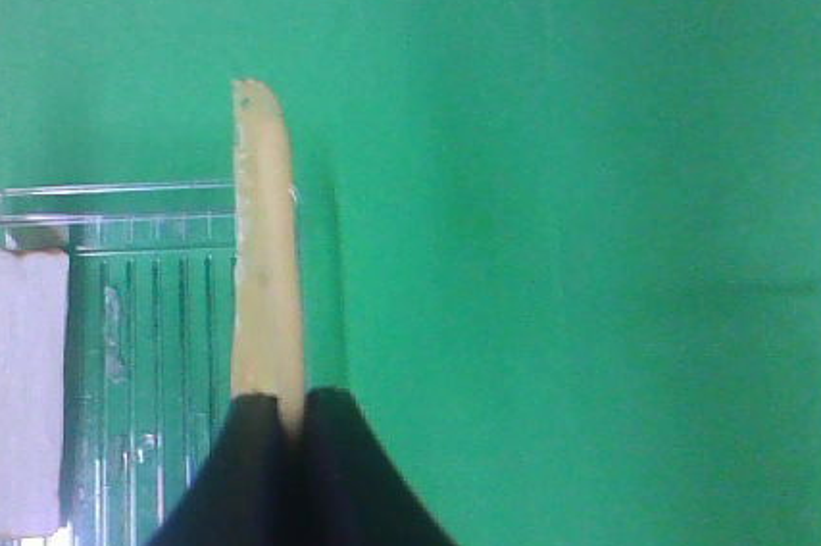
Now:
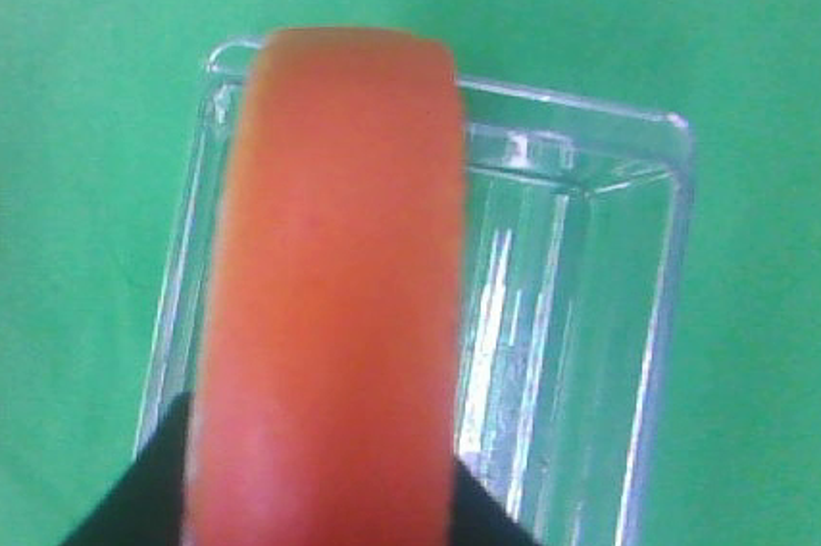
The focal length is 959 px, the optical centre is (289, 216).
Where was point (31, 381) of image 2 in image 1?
out of view
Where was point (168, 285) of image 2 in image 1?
out of view
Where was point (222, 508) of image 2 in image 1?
moved
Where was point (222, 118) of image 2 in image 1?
out of view
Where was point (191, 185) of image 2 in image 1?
out of view
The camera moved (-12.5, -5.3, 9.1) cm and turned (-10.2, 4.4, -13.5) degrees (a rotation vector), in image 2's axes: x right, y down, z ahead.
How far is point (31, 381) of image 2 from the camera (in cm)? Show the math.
Match in image 1: out of view, so can't triangulate
Depth: about 29.1 cm
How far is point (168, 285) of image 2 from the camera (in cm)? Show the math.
Match in image 1: out of view, so can't triangulate
Depth: about 29.4 cm
